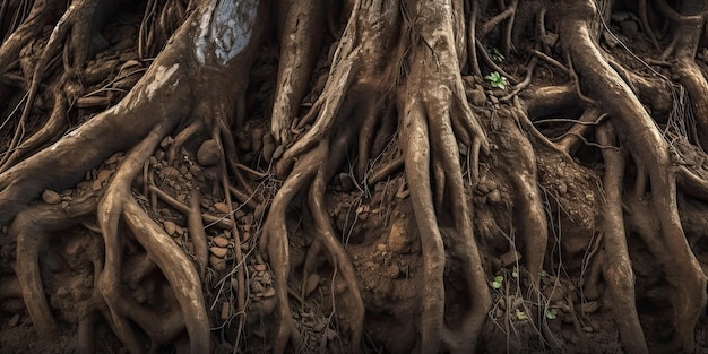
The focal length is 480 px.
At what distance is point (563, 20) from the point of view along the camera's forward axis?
408 cm

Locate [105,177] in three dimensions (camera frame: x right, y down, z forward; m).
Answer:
(-1.67, 0.00, 3.22)

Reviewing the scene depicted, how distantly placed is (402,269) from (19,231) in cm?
239

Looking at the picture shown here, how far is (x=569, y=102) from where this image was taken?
3.77 metres

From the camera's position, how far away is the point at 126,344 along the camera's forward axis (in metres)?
2.90

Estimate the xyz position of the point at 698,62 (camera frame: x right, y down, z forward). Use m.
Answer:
(3.08, -1.02, 4.27)

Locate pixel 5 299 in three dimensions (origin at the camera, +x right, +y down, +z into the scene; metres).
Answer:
(-2.23, 0.78, 3.06)

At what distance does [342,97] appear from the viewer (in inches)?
136

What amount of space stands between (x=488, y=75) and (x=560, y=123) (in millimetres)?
693

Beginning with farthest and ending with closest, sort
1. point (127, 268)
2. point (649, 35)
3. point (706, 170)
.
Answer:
point (649, 35) → point (706, 170) → point (127, 268)

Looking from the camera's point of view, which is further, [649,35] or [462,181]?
[649,35]

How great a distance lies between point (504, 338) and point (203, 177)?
231 centimetres

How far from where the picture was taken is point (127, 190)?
307 centimetres

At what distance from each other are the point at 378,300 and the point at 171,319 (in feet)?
4.22

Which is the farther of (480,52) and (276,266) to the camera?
(480,52)

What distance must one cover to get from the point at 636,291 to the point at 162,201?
127 inches

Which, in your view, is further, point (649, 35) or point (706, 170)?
point (649, 35)

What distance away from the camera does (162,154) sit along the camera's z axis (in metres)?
3.37

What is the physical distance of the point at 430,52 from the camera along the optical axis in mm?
3381

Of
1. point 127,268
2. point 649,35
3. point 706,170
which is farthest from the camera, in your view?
point 649,35

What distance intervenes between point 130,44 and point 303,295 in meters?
2.71

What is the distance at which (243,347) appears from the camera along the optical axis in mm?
2949

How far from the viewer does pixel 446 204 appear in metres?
3.19
